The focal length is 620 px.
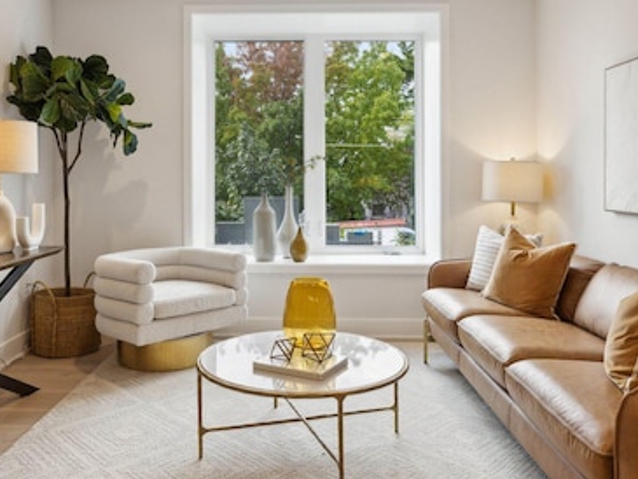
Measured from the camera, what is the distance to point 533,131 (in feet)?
15.4

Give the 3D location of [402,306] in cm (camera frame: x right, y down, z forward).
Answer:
(60, 49, 465)

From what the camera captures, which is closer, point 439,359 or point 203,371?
point 203,371

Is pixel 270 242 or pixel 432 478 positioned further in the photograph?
pixel 270 242

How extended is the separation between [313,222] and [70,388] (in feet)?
7.74

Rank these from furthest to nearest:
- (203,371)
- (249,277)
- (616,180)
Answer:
(249,277) > (616,180) > (203,371)

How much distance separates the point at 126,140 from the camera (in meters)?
4.09

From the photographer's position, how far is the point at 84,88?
3.75 metres

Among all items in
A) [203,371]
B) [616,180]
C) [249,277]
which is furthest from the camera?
[249,277]

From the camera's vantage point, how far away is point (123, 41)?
14.3 ft

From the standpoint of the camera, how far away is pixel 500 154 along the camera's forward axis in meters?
4.67

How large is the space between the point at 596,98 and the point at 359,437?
96.0 inches

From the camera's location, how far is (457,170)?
4.65 m

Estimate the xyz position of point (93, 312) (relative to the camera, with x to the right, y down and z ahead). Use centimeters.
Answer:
(-150, 48, 397)

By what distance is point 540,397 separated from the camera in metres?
2.23

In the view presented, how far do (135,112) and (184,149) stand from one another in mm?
460

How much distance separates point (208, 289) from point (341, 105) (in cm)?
204

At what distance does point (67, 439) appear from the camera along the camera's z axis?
107 inches

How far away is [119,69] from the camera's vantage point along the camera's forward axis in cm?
438

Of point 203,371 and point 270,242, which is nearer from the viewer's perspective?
point 203,371

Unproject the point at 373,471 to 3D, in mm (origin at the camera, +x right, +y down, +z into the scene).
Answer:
(205, 914, 2540)

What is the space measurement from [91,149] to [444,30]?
2740mm

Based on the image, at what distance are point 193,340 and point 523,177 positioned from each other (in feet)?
7.95
